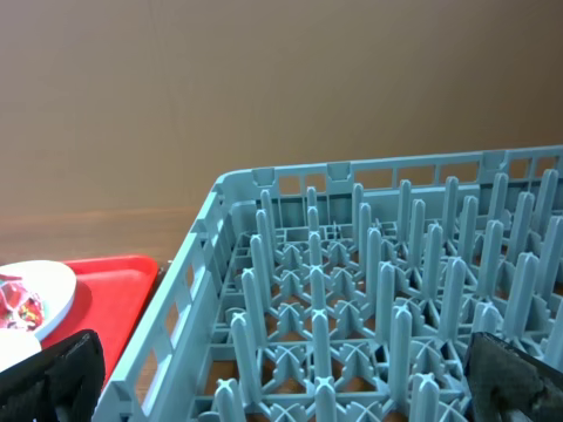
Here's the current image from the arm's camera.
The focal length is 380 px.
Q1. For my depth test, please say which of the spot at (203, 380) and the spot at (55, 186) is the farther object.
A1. The spot at (55, 186), I'd say.

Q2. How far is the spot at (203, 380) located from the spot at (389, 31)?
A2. My estimate is 477 millimeters.

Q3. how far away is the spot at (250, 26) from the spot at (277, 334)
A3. I'd say 406 millimeters.

